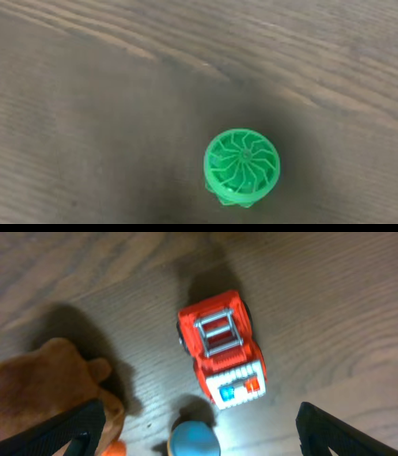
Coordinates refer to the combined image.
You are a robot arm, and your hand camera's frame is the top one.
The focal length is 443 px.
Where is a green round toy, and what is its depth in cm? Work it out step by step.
Pixel: (241, 168)
Edges: (242, 128), (242, 207)
Span in the image = 207 − 128 = 79 px
Physical span ≈ 5.4 cm
Depth = focal length × physical span / span in the image = 443 × 5.4 / 79 = 30.3 cm
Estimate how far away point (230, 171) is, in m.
0.293
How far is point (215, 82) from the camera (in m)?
0.354
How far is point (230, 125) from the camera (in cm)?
33.7
